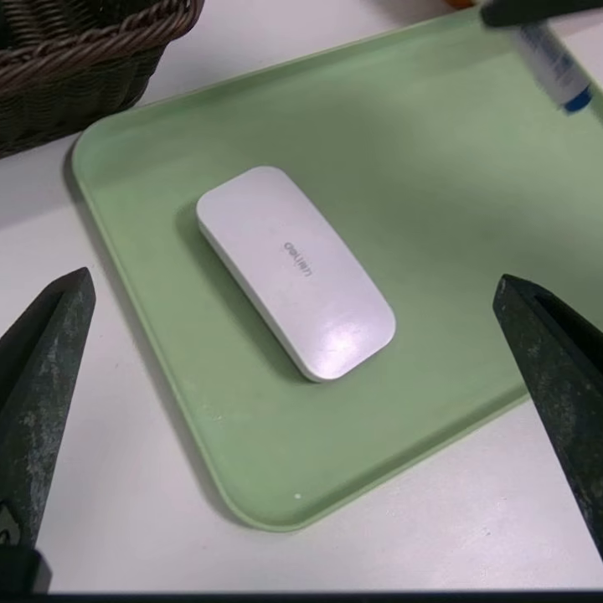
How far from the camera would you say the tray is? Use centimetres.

around 36.0 cm

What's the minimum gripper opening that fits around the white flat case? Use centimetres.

around 6.3 cm

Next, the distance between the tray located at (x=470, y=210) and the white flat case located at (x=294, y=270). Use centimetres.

around 14.7 cm

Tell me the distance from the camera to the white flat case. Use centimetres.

around 29.4 cm

